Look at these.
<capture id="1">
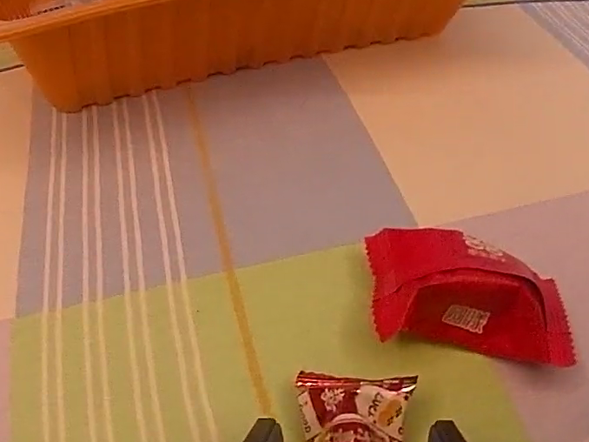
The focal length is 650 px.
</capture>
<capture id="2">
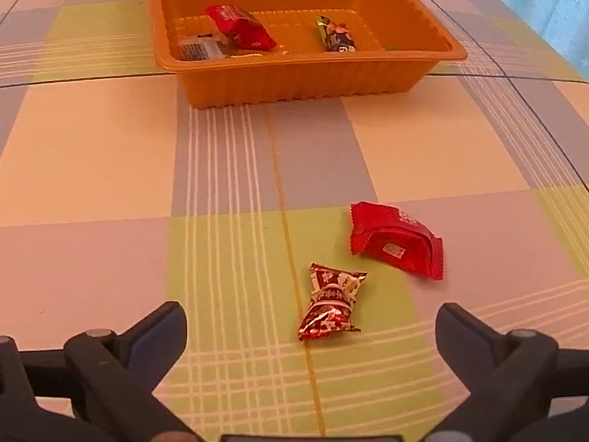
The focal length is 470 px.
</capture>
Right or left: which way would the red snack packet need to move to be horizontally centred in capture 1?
left
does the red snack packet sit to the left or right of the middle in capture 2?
right
